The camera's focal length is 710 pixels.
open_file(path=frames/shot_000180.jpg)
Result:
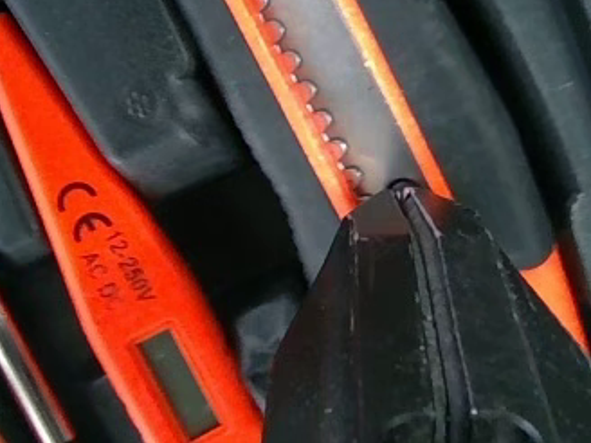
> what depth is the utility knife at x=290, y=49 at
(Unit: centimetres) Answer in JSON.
{"estimate_cm": 9.6}
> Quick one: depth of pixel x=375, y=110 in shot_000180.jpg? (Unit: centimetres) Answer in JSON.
{"estimate_cm": 9.5}
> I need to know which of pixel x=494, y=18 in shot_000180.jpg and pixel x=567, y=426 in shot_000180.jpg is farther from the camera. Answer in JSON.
{"estimate": "pixel x=494, y=18 in shot_000180.jpg"}
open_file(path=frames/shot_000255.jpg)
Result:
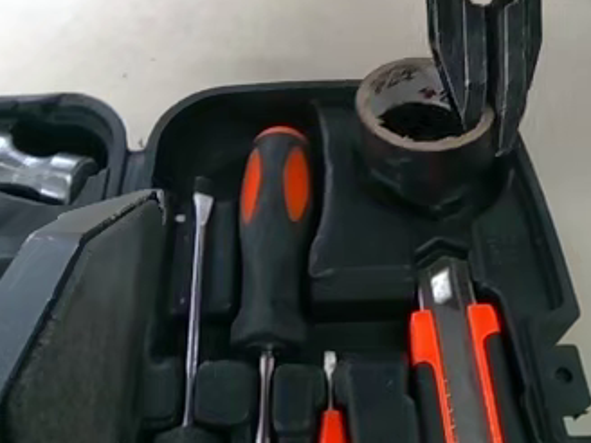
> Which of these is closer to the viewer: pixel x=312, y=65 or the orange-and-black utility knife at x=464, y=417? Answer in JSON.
{"estimate": "orange-and-black utility knife at x=464, y=417"}
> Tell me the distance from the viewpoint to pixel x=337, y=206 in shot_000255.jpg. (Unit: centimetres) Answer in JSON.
{"estimate_cm": 24.1}
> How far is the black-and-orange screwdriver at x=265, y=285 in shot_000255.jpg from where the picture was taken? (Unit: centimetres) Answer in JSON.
{"estimate_cm": 22.7}
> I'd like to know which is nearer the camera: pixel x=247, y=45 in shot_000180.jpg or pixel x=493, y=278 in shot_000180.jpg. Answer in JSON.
{"estimate": "pixel x=493, y=278 in shot_000180.jpg"}
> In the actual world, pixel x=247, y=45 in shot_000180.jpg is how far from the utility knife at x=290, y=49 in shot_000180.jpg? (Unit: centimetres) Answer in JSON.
{"estimate_cm": 0.6}
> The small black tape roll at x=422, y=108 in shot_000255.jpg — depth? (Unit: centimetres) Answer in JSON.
{"estimate_cm": 24.8}
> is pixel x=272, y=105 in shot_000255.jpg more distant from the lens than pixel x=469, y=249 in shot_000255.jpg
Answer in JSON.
{"estimate": true}
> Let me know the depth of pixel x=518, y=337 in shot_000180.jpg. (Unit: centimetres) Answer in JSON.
{"estimate_cm": 6.5}
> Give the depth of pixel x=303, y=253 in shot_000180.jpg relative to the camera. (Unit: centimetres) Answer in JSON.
{"estimate_cm": 10.2}
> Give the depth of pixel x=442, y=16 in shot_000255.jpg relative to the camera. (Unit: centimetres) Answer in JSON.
{"estimate_cm": 23.0}
